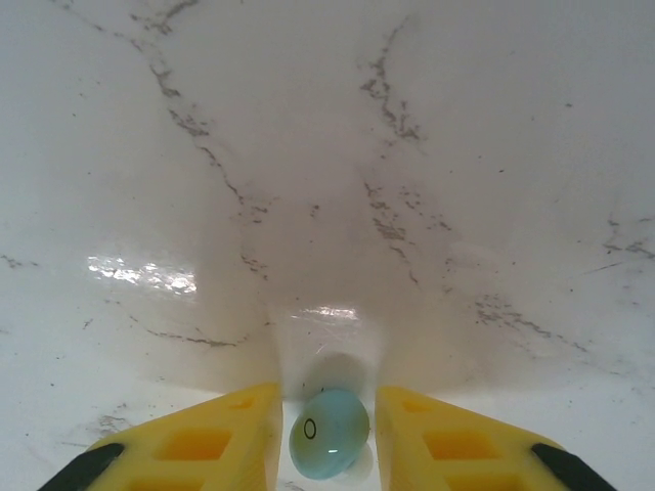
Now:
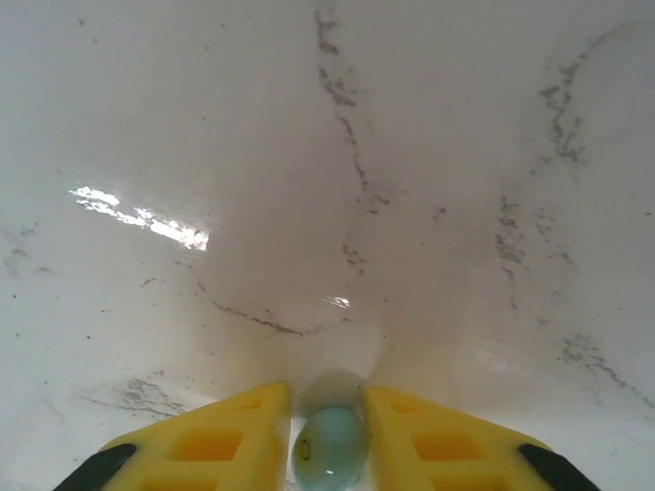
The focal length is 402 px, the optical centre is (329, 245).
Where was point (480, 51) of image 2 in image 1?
[296, 66]
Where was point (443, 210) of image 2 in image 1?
[317, 206]
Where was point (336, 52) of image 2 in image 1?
[178, 94]
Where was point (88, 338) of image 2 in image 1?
[52, 385]
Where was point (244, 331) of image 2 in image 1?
[183, 352]
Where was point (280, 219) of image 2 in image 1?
[181, 244]
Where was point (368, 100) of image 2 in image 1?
[218, 127]
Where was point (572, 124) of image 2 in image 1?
[400, 108]
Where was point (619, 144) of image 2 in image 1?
[449, 116]
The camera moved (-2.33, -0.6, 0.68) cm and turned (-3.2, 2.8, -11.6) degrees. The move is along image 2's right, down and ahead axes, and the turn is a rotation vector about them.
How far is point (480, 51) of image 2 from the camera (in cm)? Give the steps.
In image 1: (296, 66)
Lens distortion: small
Corrected for the turn = (296, 66) rotated by (3.2, -2.8, 11.6) degrees = (315, 33)
Parallax in x = 315 - 480 = -165 px
Pixels from centre = 315 - 329 = -14 px
Depth = (focal length * move right - pixels from centre * move ahead) / parallax = (402 * (-2.33) - (-14) * 0.68) / (-165) = (-936.66 - (-9.52)) / (-165) = -927.14 / (-165) = 5.6 cm
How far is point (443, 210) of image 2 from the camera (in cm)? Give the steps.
In image 1: (317, 206)
Lens distortion: small
Corrected for the turn = (317, 206) rotated by (3.2, -2.8, 11.6) degrees = (308, 180)
Parallax in x = 308 - 443 = -135 px
Pixels from centre = 308 - 329 = -21 px
Depth = (focal length * move right - pixels from centre * move ahead) / parallax = (402 * (-2.33) - (-21) * 0.68) / (-135) = (-936.66 - (-14.28)) / (-135) = -922.38 / (-135) = 6.8 cm
